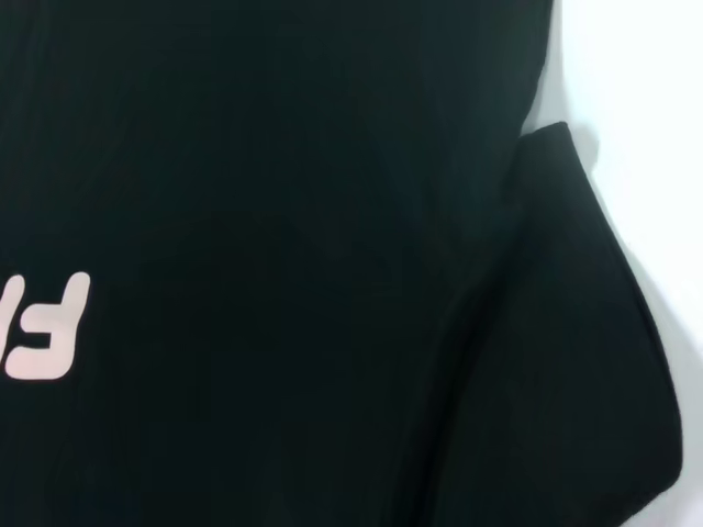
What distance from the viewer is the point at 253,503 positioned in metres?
0.226

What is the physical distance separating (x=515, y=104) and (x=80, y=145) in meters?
0.201

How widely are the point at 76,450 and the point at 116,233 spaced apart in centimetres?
9.0

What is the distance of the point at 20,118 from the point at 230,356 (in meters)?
0.186

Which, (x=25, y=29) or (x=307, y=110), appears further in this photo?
(x=25, y=29)

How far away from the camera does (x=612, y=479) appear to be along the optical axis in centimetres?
19.3

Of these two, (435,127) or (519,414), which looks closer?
(519,414)

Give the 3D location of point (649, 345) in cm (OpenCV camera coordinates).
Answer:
(8.8, 2.4, 20.2)

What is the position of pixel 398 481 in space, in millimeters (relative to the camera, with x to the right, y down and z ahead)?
(13, 69, 212)

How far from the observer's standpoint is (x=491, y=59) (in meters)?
0.256

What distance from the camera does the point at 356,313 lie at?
0.779ft

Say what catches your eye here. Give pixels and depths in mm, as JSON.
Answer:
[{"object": "sleeve", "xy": [560, 363], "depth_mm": 208}, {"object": "shirt", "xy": [276, 220], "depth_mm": 263}]

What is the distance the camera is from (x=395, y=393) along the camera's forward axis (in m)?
0.222

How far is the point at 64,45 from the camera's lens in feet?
1.140

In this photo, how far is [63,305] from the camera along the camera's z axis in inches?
11.13

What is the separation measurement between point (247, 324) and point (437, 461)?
0.088 m

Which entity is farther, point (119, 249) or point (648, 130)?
point (119, 249)

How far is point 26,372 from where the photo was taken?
277 millimetres
